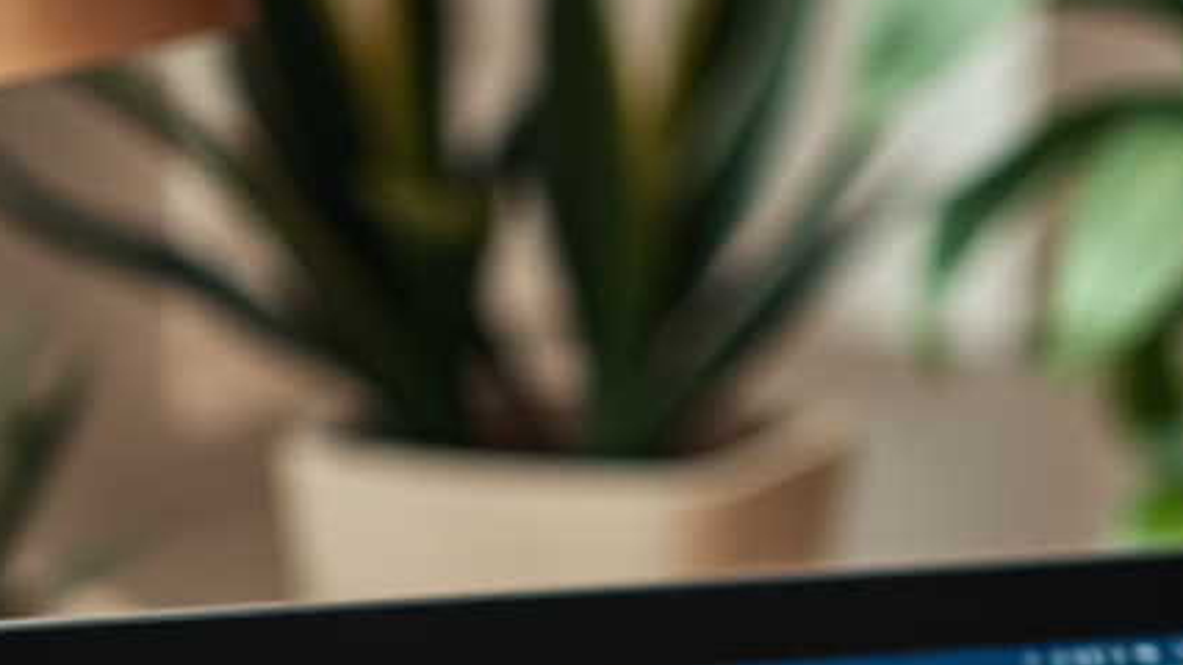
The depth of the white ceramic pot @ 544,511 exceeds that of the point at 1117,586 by 0.46 metres.
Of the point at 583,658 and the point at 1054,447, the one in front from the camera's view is the point at 583,658.
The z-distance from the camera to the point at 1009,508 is 1.80 metres.
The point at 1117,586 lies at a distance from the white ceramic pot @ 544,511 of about 0.47 metres.
